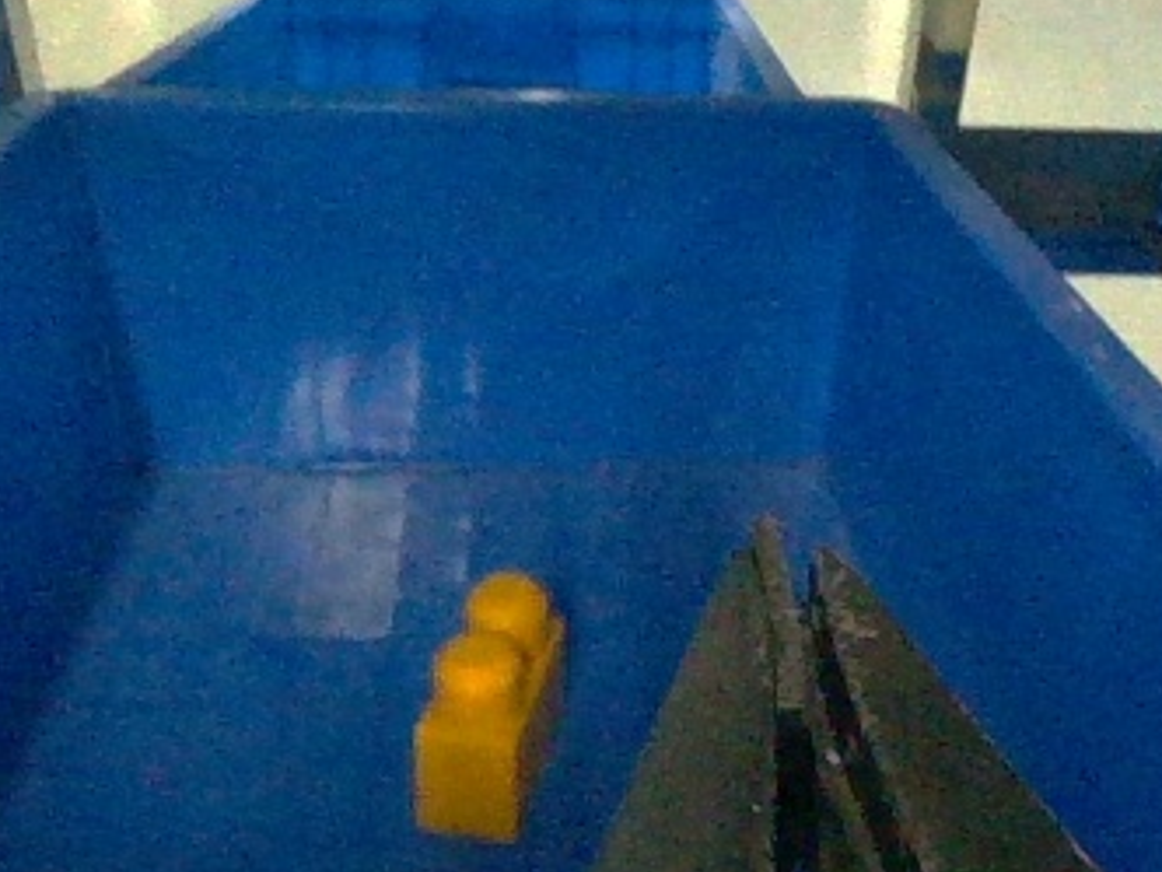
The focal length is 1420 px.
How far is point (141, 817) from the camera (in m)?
0.439
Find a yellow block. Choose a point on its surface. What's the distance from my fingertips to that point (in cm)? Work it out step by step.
Where the fingertips would meet: pixel (773, 605), depth ≈ 10.0 cm
Yellow block: pixel (498, 677), depth ≈ 41.7 cm
Ahead = object depth − fingertip depth = 41.7 − 10.0 = 31.7 cm
Right of the fingertips ≈ -5.4 cm
Down from the fingertips ≈ 9.3 cm
Straight-line distance = √(ahead² + right² + down²) = √(31.7² + (-5.4)² + 9.3²) = 33.5 cm
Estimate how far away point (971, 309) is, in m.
0.449
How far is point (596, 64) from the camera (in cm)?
101.2
